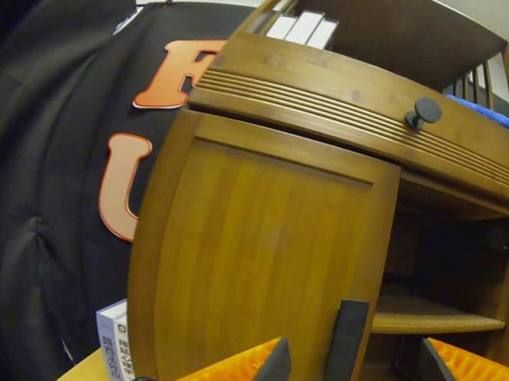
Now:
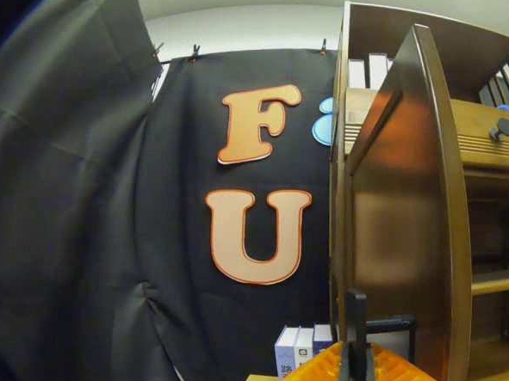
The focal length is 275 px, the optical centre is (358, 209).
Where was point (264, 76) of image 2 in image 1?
[217, 29]
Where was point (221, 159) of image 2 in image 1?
[136, 102]
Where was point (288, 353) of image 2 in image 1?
[108, 324]
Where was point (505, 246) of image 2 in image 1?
[415, 269]
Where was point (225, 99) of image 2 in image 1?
[168, 45]
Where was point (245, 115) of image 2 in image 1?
[177, 63]
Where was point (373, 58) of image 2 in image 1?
[307, 14]
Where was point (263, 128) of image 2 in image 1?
[187, 78]
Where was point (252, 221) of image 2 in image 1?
[142, 172]
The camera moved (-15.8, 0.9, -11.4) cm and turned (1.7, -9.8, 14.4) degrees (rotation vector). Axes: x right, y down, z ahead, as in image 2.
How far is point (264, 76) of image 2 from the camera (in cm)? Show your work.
In image 1: (217, 29)
Lens distortion: too large to triangulate
Estimated depth ≈ 84.7 cm
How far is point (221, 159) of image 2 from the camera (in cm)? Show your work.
In image 1: (136, 102)
Lens distortion: too large to triangulate
Estimated depth ≈ 75.5 cm
